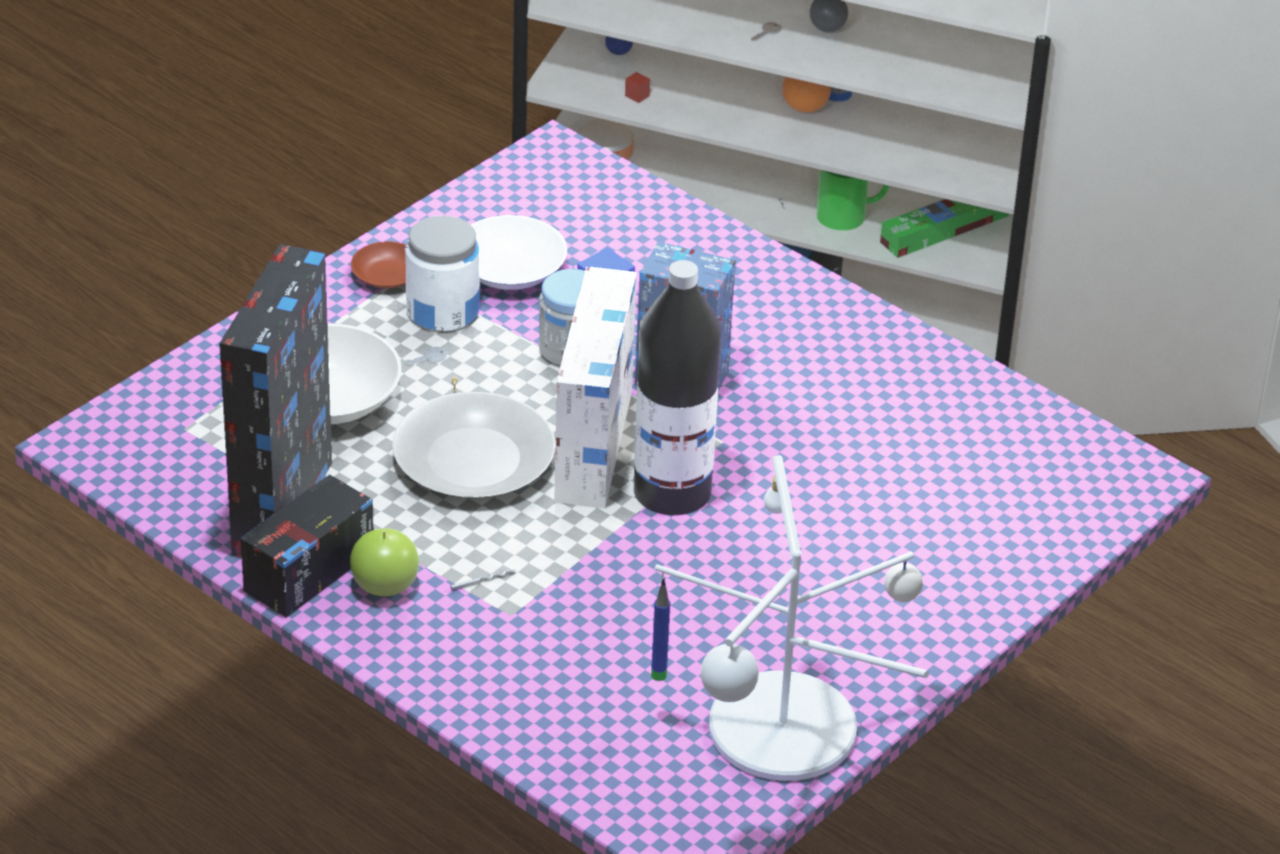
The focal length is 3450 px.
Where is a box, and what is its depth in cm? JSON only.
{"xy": [305, 545], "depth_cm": 366.1}
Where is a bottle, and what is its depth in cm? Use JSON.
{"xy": [677, 397], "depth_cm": 372.6}
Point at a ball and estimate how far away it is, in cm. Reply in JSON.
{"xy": [903, 583], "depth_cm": 351.3}
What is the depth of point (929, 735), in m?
4.752
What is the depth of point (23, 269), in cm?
548.9
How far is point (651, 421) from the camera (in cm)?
376.1
